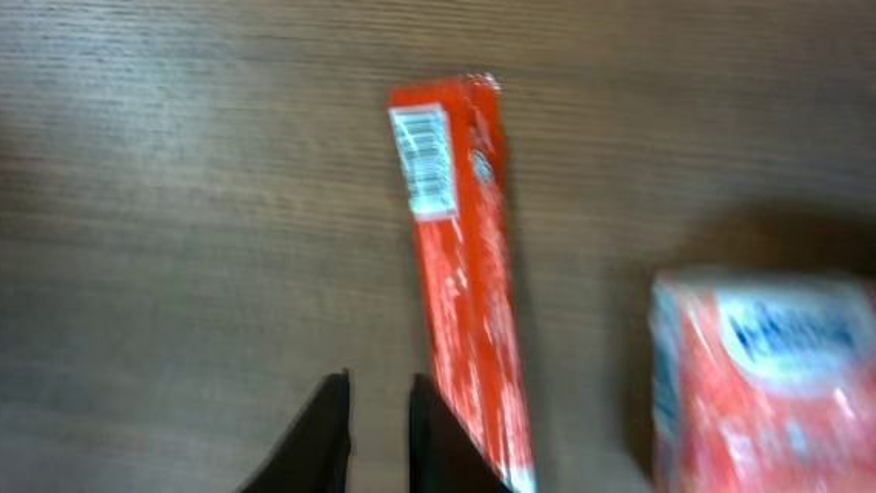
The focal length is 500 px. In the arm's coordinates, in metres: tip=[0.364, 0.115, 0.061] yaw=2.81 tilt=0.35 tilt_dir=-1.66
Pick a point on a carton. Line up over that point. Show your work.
Carton: pixel (761, 387)
Spot straight below the gripper: (398, 300)
Gap right in the image: about 0.095 m
Gap up in the image: about -0.012 m
Image right, in the arm's axes = (cos(yaw), sin(yaw)) = (cos(2.81), sin(2.81)) = (-0.946, 0.326)
Image up, in the arm's axes = (-sin(yaw), cos(yaw)) = (-0.326, -0.946)
Move = gap right * image right + gap up * image up = 0.095 * (-0.946, 0.326) + (-0.012) * (-0.326, -0.946) = (-0.086, 0.042) m
New position = tip + move = (0.364, 0.115) + (-0.086, 0.042) = (0.278, 0.157) m
Length of the move = sqrt((-0.086)^2 + 0.042^2) = 0.096 m
Lined up already (within 0.02 m)? 0.096 >= 0.02, so no
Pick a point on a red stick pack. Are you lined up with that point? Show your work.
Red stick pack: pixel (468, 293)
Spot straight below the gripper: (398, 300)
Gap right in the image: about 0.021 m
Gap up in the image: about 0.009 m
Image right, in the arm's axes = (cos(yaw), sin(yaw)) = (cos(2.81), sin(2.81)) = (-0.946, 0.326)
Image up, in the arm's axes = (-sin(yaw), cos(yaw)) = (-0.326, -0.946)
Move = gap right * image right + gap up * image up = 0.021 * (-0.946, 0.326) + 0.009 * (-0.326, -0.946) = (-0.023, -0.002) m
New position = tip + move = (0.364, 0.115) + (-0.023, -0.002) = (0.341, 0.113) m
Length of the move = sqrt((-0.023)^2 + (-0.002)^2) = 0.023 m
Lined up (within 0.02 m)? 0.023 >= 0.02, so no
